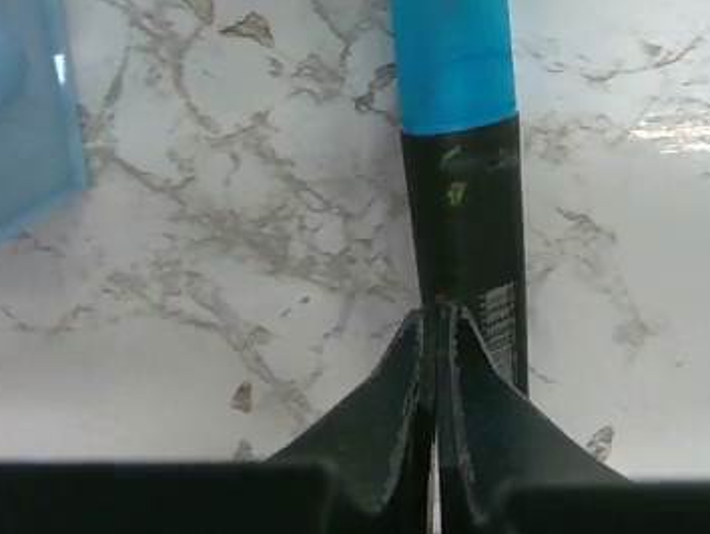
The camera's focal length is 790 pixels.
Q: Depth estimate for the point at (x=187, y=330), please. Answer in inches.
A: Approx. 8.0 inches.
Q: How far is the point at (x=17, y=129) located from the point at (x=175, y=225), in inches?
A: Approx. 1.6 inches.
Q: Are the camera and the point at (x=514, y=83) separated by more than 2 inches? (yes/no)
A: Yes.
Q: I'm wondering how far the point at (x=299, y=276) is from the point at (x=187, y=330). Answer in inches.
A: Approx. 1.3 inches.
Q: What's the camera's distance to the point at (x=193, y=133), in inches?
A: Approx. 7.3 inches.
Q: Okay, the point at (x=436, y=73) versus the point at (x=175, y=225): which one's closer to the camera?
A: The point at (x=436, y=73).
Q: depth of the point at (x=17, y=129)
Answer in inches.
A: Approx. 6.7 inches.
